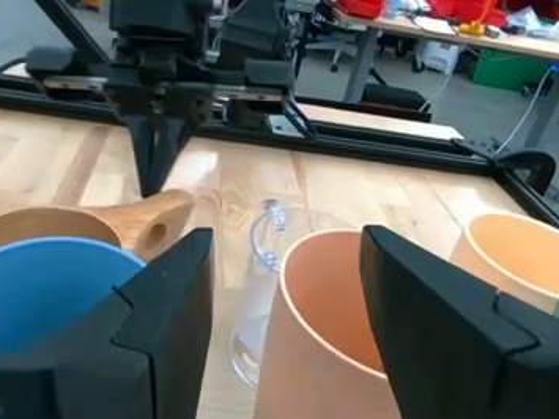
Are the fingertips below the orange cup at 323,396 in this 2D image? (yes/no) No.
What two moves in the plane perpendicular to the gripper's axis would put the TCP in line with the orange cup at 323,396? Right by 1.7 cm, down by 6.9 cm.
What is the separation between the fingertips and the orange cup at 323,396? 7.6 cm.
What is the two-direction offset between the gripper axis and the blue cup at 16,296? Left by 10.1 cm, down by 7.0 cm.
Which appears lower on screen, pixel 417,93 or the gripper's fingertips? The gripper's fingertips.
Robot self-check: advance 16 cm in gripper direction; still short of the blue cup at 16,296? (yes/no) No.
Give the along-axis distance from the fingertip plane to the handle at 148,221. 17.9 cm.
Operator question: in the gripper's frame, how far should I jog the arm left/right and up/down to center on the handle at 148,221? Left by 6.3 cm, down by 8.7 cm.
